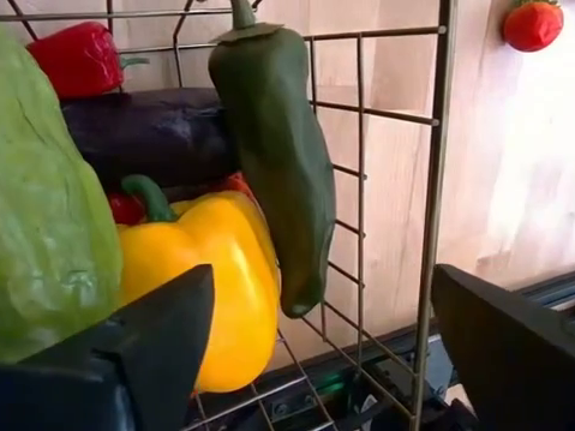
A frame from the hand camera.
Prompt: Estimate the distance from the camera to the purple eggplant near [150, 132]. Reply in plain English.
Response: Somewhere near 16.3 cm.

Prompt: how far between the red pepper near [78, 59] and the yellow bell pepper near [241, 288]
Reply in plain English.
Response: Best guess: 11.2 cm.

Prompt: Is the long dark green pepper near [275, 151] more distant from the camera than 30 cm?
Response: nope

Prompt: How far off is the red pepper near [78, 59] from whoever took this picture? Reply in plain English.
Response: I'd estimate 15.5 cm.

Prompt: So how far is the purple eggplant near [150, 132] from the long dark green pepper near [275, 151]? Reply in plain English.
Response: Roughly 5.7 cm in a straight line.

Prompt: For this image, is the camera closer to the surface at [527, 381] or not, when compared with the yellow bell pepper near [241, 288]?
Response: yep

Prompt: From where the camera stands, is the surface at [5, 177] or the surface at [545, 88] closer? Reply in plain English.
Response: Looks like the surface at [5, 177].

